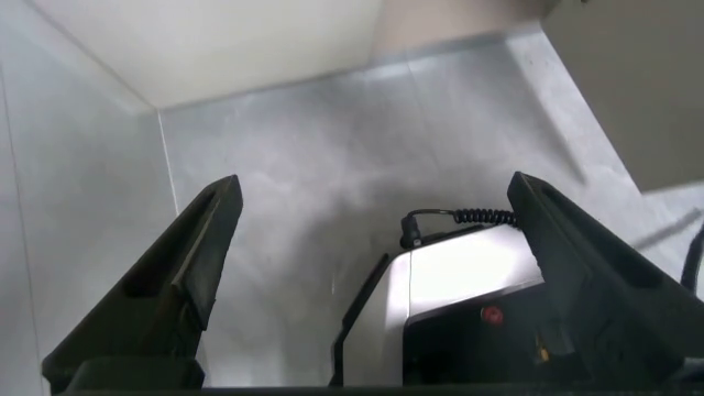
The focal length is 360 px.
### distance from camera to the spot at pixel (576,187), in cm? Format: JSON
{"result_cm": 81.6}

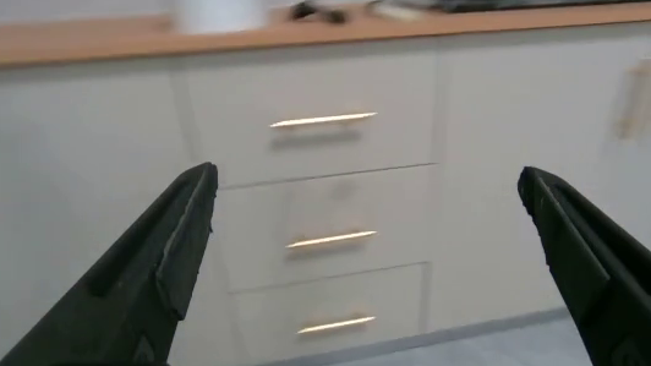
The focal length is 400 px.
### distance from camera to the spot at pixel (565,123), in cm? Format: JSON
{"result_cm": 71.8}

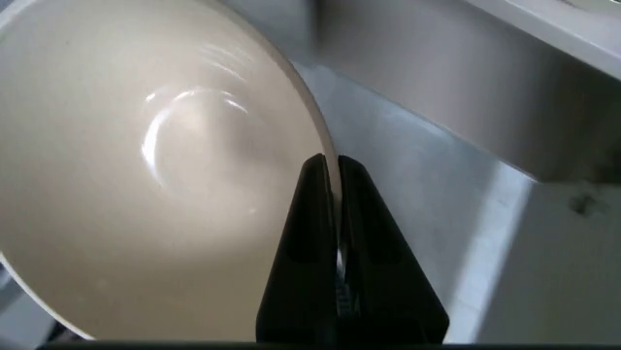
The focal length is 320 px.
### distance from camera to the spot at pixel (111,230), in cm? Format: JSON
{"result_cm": 17.3}

